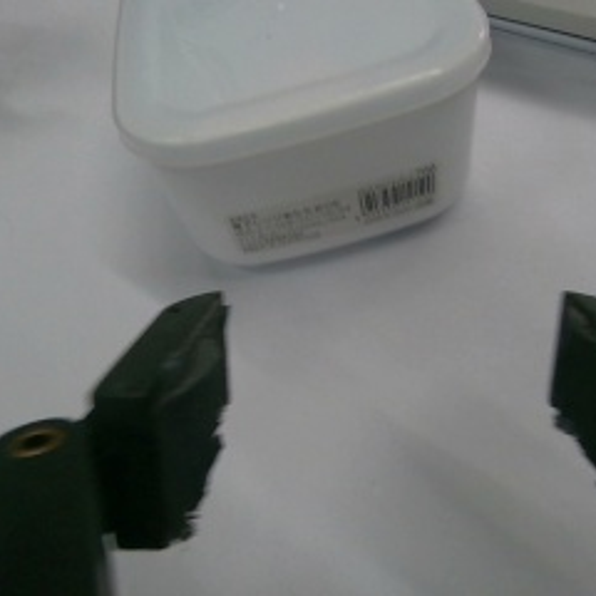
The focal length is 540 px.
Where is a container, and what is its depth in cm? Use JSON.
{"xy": [299, 117], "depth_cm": 14.2}
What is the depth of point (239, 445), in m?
0.162
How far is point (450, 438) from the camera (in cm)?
15.4
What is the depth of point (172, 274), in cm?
20.4
